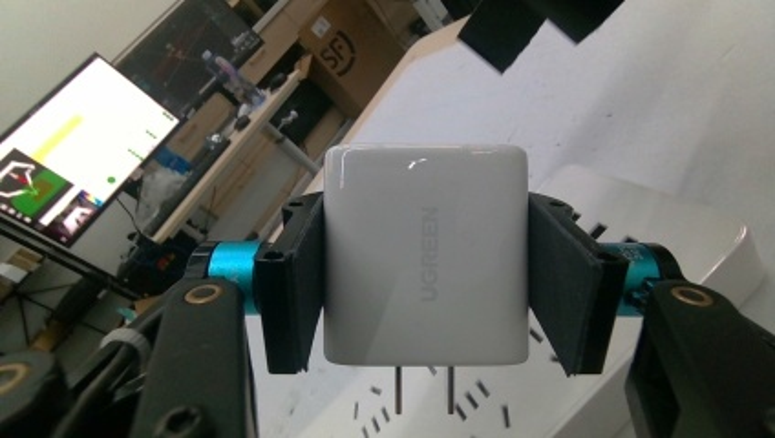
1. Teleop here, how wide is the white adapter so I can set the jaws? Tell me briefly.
Width-wise, the white adapter comes in at 46 mm.
